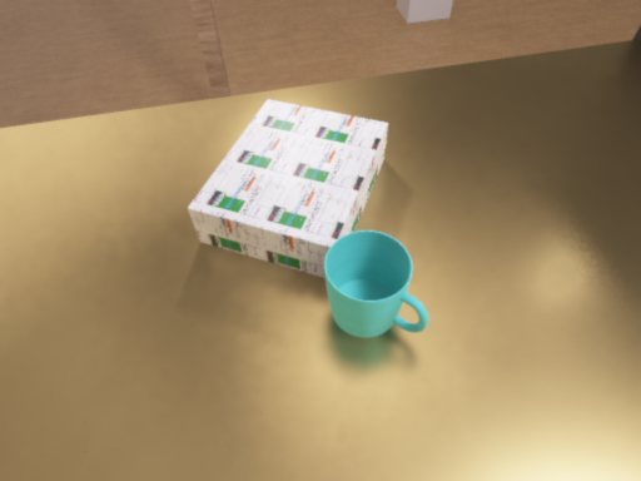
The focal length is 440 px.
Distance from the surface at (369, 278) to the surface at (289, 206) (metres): 0.133 metres
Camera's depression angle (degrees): 52°
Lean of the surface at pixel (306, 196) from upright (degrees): 90°
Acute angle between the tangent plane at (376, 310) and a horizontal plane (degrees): 88°
